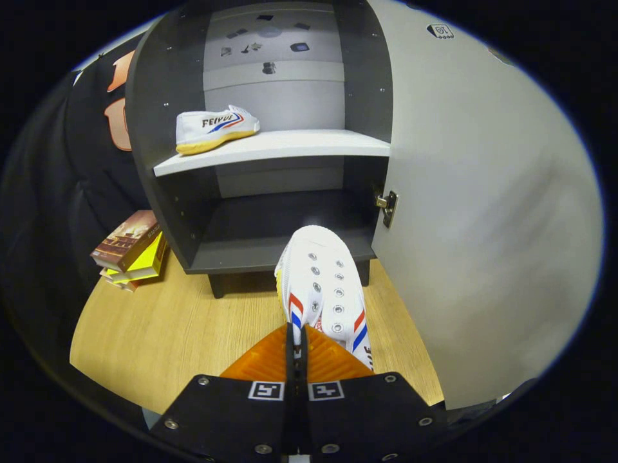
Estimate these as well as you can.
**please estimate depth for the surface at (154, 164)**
Around 227 millimetres.

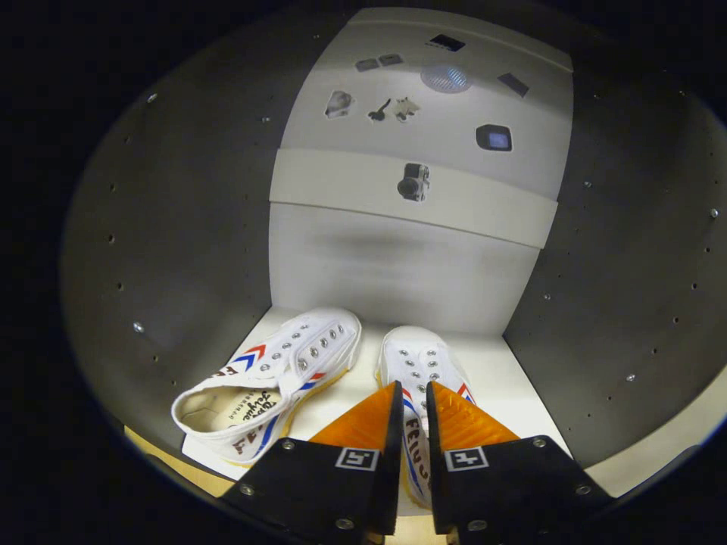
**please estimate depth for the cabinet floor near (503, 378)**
Around 226 millimetres.

